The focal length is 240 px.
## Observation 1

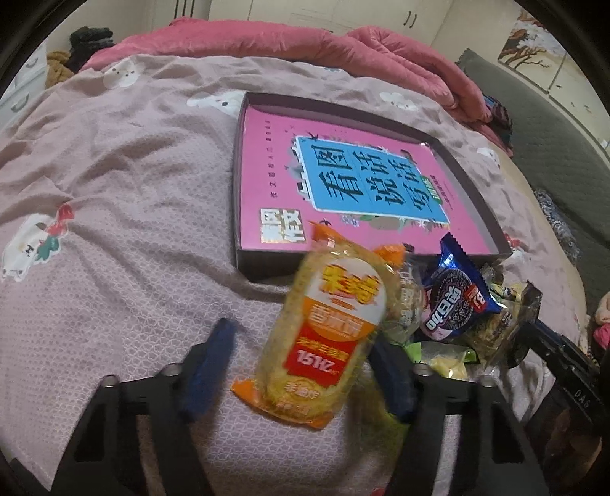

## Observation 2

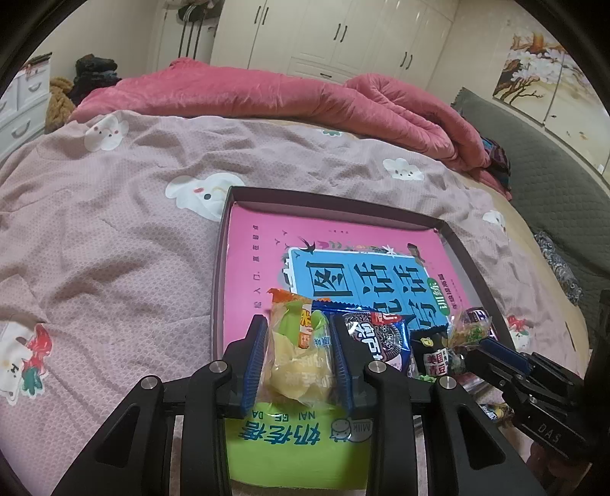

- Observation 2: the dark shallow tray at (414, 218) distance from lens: 29.1 cm.
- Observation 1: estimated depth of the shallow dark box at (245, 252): 11.6 cm.
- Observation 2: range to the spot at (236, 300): 17.2 cm.
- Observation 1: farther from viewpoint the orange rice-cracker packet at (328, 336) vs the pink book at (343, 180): The pink book.
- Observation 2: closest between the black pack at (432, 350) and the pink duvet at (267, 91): The black pack.
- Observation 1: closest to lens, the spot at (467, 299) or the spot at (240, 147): The spot at (467, 299).
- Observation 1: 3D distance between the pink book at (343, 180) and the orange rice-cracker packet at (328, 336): 16.2 cm.
